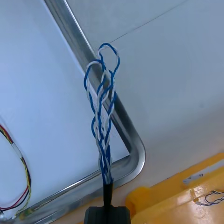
Measured in 3D, the distance from the spot at pixel (148, 32) to the metal tray at pixel (127, 135) is 143 millimetres.
The range from the camera to the spot at pixel (71, 32) is 237 millimetres.
In camera coordinates, the metal tray at pixel (127, 135) has a depth of 246 millimetres.
